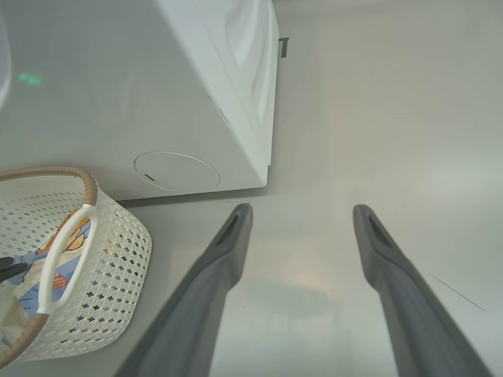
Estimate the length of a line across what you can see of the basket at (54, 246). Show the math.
True size: about 23.3 cm
Endpoints: (54, 167), (54, 357)
Size in the image = 357 - 167 = 190 px
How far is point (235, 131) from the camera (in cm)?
29.9
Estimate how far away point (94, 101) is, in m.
0.25
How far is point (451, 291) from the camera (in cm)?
30.7
